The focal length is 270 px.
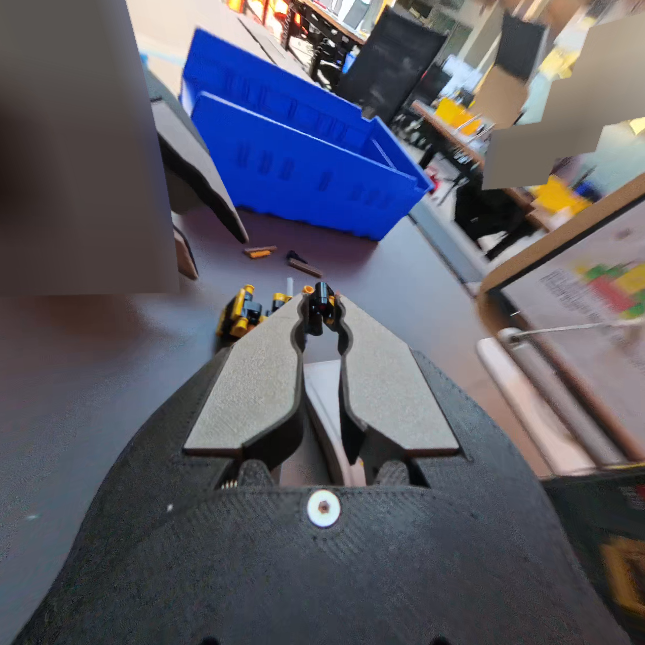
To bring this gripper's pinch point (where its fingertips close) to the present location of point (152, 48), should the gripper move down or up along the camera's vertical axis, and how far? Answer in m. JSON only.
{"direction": "up", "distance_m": 0.503}

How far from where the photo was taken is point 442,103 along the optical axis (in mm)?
1940

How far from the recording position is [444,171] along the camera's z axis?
430.8 centimetres

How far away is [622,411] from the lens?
23.2 cm

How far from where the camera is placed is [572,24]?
449.0 centimetres

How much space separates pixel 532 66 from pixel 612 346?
6.293 feet

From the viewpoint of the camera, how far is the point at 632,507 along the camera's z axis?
0.171 metres

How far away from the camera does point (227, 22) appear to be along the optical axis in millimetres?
992

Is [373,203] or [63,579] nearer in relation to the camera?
[63,579]

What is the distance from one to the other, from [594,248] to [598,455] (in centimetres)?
18.6

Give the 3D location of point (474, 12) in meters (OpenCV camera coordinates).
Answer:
(2.737, -5.568, 4.862)

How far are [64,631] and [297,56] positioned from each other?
17.509 feet

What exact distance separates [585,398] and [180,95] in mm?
540

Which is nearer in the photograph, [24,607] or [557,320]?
[24,607]

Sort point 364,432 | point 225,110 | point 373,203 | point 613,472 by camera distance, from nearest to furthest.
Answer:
point 364,432 < point 613,472 < point 225,110 < point 373,203

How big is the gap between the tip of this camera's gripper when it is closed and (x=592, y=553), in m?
0.258

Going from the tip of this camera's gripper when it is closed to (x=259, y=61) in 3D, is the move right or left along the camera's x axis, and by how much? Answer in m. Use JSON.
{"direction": "left", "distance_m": 0.084}

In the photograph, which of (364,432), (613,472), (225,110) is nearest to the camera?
(364,432)

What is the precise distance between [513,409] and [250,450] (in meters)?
0.364

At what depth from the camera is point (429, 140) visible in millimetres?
1940

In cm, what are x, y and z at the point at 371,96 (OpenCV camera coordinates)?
(23.1, -107.5, 129.0)

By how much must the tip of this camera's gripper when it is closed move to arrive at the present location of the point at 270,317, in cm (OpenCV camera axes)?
(-2.1, 1.2, -4.0)

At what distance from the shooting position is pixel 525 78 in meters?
1.434

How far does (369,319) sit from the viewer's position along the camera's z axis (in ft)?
0.368

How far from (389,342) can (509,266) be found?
27.0cm

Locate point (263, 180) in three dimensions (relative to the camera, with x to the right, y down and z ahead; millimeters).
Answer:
(-64, -153, 292)
